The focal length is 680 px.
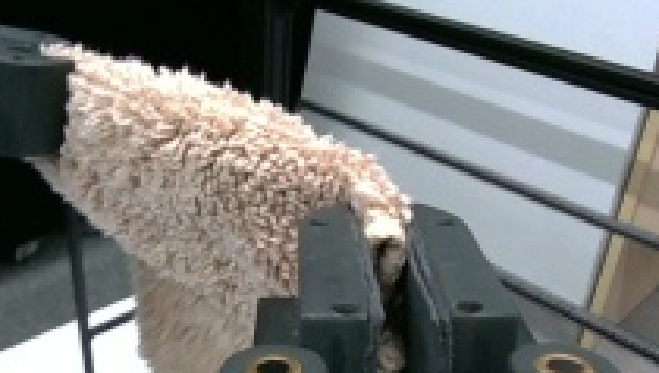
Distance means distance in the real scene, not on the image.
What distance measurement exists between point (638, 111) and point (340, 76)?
0.733 meters

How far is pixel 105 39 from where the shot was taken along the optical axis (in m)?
1.383

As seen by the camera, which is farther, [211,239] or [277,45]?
[277,45]

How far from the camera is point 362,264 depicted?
9.0cm

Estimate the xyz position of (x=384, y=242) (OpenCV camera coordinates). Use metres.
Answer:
(0.008, 0.009, 0.104)

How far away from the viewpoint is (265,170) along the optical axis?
13.6 cm

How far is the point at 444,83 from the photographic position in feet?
4.993

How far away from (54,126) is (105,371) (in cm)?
39.2

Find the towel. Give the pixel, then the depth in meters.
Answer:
(202, 177), 0.144 meters

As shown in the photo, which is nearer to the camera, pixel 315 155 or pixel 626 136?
pixel 315 155

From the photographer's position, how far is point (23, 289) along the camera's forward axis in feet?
5.312

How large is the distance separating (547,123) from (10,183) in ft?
3.898

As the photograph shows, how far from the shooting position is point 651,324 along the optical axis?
159.3 cm

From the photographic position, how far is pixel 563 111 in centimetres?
134.7

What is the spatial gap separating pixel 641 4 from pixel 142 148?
1221 mm

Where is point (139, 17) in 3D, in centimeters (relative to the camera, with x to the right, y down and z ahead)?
(-39.1, -34.8, 140.9)

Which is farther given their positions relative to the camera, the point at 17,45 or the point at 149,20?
the point at 149,20

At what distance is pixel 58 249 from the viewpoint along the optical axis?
178.2 centimetres
